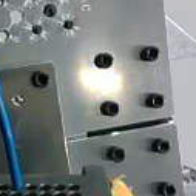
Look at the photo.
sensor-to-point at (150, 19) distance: 304 millimetres.
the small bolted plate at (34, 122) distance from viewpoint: 281 millimetres.
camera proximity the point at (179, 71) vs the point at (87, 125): The point at (87, 125).
